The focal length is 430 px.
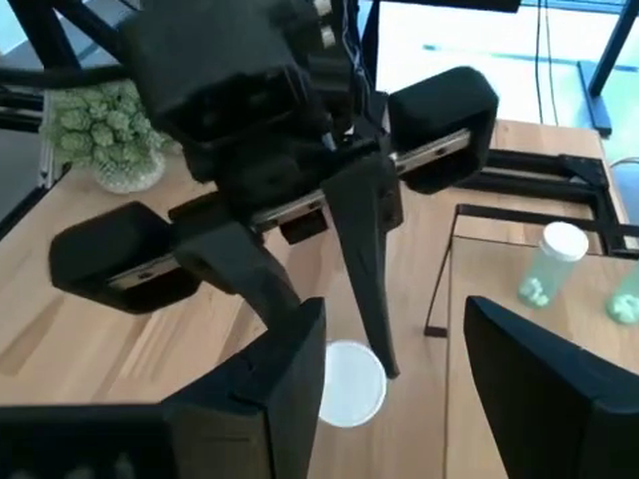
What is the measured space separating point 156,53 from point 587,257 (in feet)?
1.043

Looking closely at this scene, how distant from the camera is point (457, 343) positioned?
10.66 inches

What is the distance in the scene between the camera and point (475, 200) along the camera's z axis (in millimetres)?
567

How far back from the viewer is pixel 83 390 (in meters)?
0.423

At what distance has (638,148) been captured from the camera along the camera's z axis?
1984mm

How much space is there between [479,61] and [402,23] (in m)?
0.701

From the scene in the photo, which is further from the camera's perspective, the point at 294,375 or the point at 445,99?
the point at 445,99

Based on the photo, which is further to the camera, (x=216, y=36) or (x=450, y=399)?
(x=450, y=399)

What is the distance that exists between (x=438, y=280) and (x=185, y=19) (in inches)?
15.74

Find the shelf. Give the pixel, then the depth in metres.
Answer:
(526, 339), 0.076 metres

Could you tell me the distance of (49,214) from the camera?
1.912 ft

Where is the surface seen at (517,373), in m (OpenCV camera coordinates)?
(0.036, 0.024, 0.075)

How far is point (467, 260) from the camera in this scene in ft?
1.036

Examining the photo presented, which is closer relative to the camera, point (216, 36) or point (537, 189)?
point (216, 36)

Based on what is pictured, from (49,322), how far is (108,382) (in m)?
0.106

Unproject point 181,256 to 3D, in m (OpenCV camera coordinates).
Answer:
(-0.052, 0.006, 0.171)

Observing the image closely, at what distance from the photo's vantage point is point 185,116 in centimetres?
14.0

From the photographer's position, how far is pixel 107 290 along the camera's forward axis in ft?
0.600
